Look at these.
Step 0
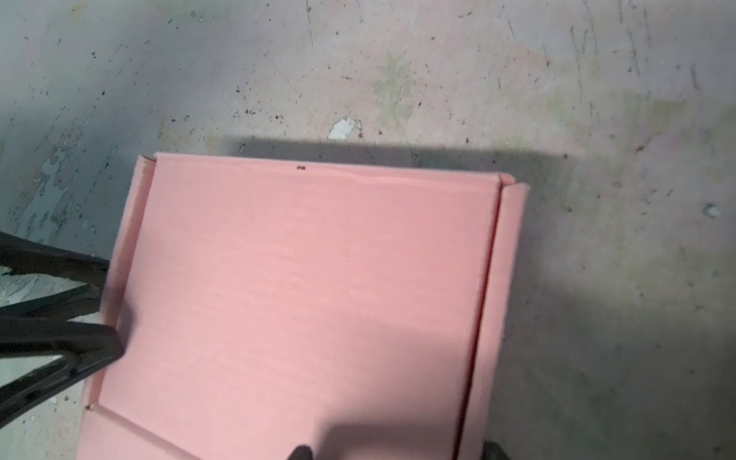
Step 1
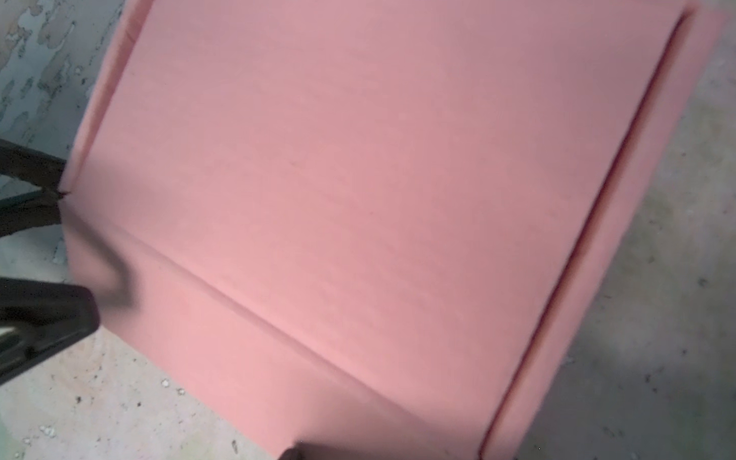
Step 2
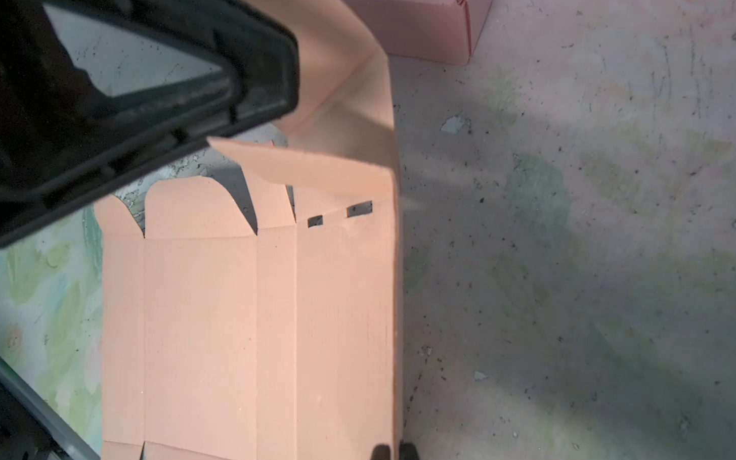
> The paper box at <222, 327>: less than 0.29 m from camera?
Yes.
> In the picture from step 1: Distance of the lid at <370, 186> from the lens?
0.085 m.
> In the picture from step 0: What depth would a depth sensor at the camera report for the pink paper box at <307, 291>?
0.110 m.
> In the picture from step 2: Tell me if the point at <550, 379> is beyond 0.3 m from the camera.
No.
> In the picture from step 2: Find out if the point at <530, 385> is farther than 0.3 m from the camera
No.
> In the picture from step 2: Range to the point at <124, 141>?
0.083 m.
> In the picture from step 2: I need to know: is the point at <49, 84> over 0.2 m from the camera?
No.
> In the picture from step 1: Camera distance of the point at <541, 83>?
0.077 m.
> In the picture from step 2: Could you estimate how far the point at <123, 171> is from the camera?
0.086 m.
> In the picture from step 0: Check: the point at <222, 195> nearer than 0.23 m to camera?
Yes.
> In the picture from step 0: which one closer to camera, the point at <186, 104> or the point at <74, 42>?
The point at <186, 104>.
